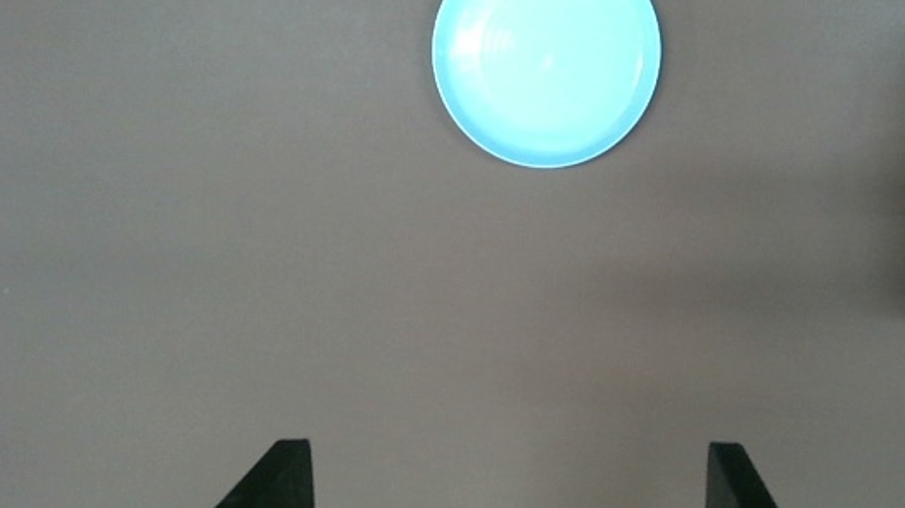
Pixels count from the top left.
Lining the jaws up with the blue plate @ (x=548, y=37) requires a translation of 0.3 in to the right and 7.2 in up.
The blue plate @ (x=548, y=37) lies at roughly 21.7 in from the camera.
